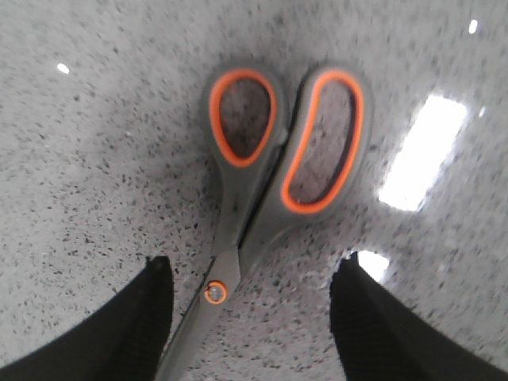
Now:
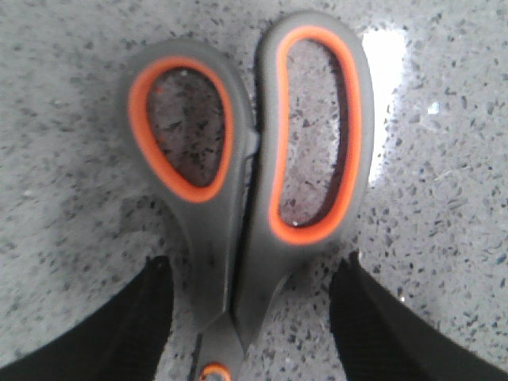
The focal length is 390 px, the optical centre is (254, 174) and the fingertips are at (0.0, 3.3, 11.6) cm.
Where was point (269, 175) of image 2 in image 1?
[288, 160]
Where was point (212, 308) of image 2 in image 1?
[227, 240]
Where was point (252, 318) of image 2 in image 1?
[252, 255]
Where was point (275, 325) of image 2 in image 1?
[266, 270]
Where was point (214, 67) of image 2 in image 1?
[272, 83]
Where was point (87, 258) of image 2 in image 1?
[153, 187]
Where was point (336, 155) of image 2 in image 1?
[339, 161]
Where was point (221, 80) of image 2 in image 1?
[273, 91]
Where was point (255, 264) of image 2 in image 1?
[263, 218]
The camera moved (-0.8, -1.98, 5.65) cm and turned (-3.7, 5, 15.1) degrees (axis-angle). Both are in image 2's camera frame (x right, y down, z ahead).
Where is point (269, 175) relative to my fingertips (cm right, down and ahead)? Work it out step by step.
Same point in image 1: (288, 160)
Lens distortion: small
With the camera's turn undone = (288, 160) rotated by (3.7, -5, -15.1) degrees = (246, 131)
Shift in y = 131 - 175 = -44 px
Pixels from centre = 131 - 174 = -43 px
Depth = (focal length · move down - pixels from centre · move ahead) / shift = (390 · (-1.98) - (-43) · 5.65) / (-44) = (-772.2 - (-242.95)) / (-44) = -529.25 / (-44) = 12.0 cm
Right of the camera = (x - centre x) · depth / focal length = (269 - 254) · 12.0 / 390 = 0.5 cm
Down from the camera = (y - centre y) · depth / focal length = (175 - 174) · 12.0 / 390 = 0.0 cm
From the fingertips = (right, down, depth) - fingertips = (0.5, 0.0, 12.0) - (0.0, 3.3, 11.6) = (0.5, -3.3, 0.4) cm
Between the fingers? no
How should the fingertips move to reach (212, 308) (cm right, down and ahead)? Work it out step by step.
Same point in image 1: (227, 240)
Lens distortion: small
With the camera's turn undone = (227, 240) rotated by (3.7, -5, -15.1) degrees = (208, 224)
Shift in y = 224 - 308 = -84 px
Pixels from centre = 224 - 174 = 50 px
Depth = (focal length · move down - pixels from centre · move ahead) / shift = (390 · (-1.98) - 50 · 5.65) / (-84) = (-772.2 - 282.5) / (-84) = -1054.7 / (-84) = 12.6 cm
Right of the camera = (x - centre x) · depth / focal length = (212 - 254) · 12.6 / 390 = -1.4 cm
Down from the camera = (y - centre y) · depth / focal length = (308 - 174) · 12.6 / 390 = 4.3 cm
From the fingertips = (right, down, depth) - fingertips = (-1.4, 4.3, 12.6) - (0.0, 3.3, 11.6) = (-1.4, 1.0, 1.0) cm
Between the fingers? maybe
